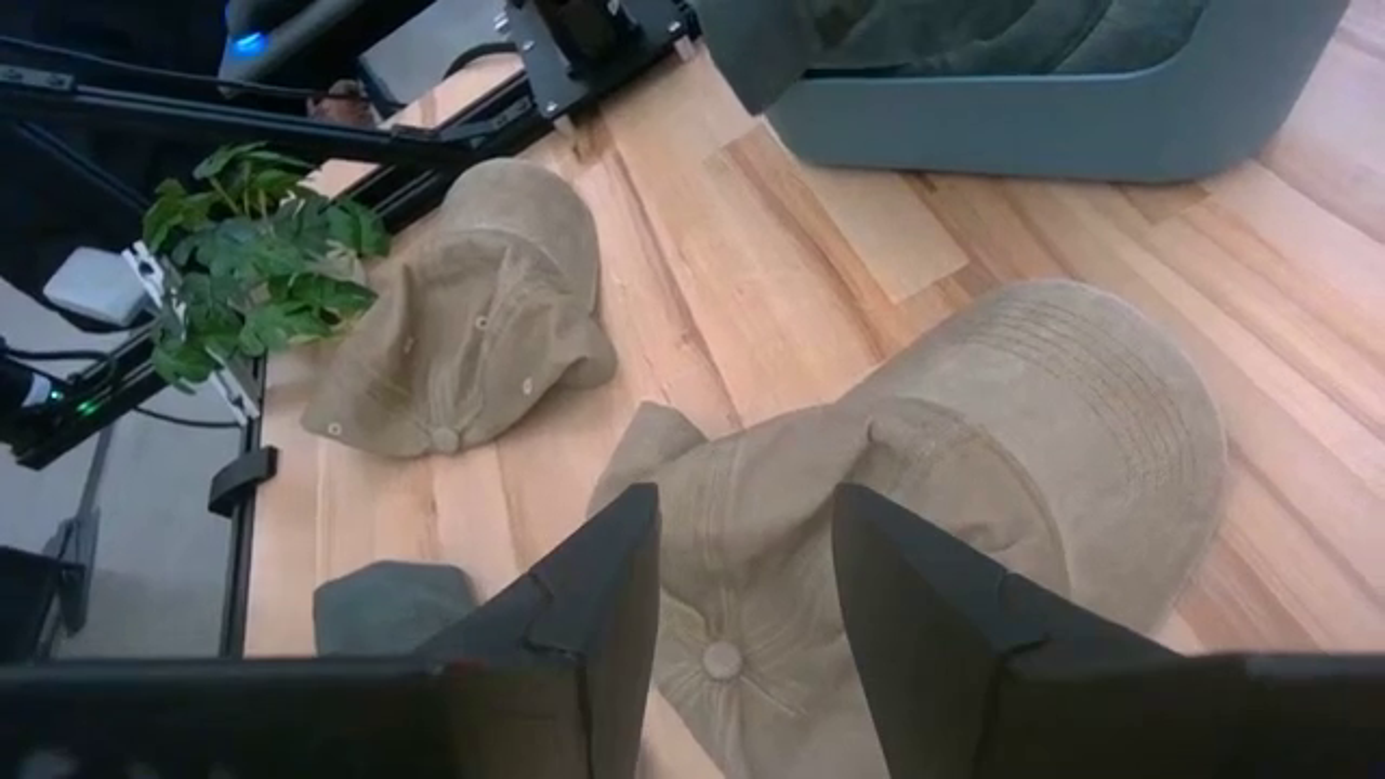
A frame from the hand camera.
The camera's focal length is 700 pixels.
**Question:** Tap the hat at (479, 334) on its left side, camera view. Does the hat end up closer or farther, relative to the brim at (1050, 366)? Format: JSON
**Answer:** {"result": "closer"}

**Question:** To turn away from the brim, should the wrist camera pan right or left? Format: JSON
**Answer:** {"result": "left"}

**Question:** Does reaching the brim with the camera take a longer move than reaching the hat? Format: JSON
**Answer:** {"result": "no"}

**Question:** Suppose a laser rangefinder on the camera measures both. Which reflection returns sooner, the hat or the brim? Format: JSON
**Answer:** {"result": "the brim"}

**Question:** Would swinging the camera right bring the hat closer to the middle of the image? Format: JSON
**Answer:** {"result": "no"}

